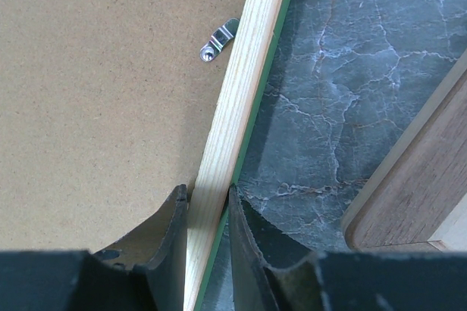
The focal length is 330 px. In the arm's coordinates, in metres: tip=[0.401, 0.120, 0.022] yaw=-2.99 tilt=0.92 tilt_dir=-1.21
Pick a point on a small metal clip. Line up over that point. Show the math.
Small metal clip: at (224, 34)
Going straight down, the gripper lands at: (209, 192)
Error right in the image ~ 0.007 m
Error up in the image ~ 0.071 m
Image right, in the arm's axes = (cos(yaw), sin(yaw)) = (cos(-2.99), sin(-2.99)) = (-0.989, -0.151)
Image up, in the arm's axes = (-sin(yaw), cos(yaw)) = (0.151, -0.989)
Move = error right * image right + error up * image up = 0.007 * (-0.989, -0.151) + 0.071 * (0.151, -0.989) = (0.004, -0.071) m
Goal = tip + move = (0.401, 0.120) + (0.004, -0.071) = (0.405, 0.049) m
Length of the move = sqrt(0.004**2 + (-0.071)**2) = 0.071 m
Already lined up (within 0.02 m)? 0.071 >= 0.02, so no
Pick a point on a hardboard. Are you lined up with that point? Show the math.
Hardboard: at (56, 87)
Going straight down, the gripper lands at: (209, 192)
Error right in the image ~ -0.085 m
Error up in the image ~ 0.052 m
Image right, in the arm's axes = (cos(yaw), sin(yaw)) = (cos(-2.99), sin(-2.99)) = (-0.989, -0.151)
Image up, in the arm's axes = (-sin(yaw), cos(yaw)) = (0.151, -0.989)
Move = error right * image right + error up * image up = -0.085 * (-0.989, -0.151) + 0.052 * (0.151, -0.989) = (0.092, -0.039) m
Goal = tip + move = (0.401, 0.120) + (0.092, -0.039) = (0.493, 0.081) m
Length of the move = sqrt(0.092**2 + (-0.039)**2) = 0.100 m
Lined up (within 0.02 m)? 0.100 >= 0.02, so no
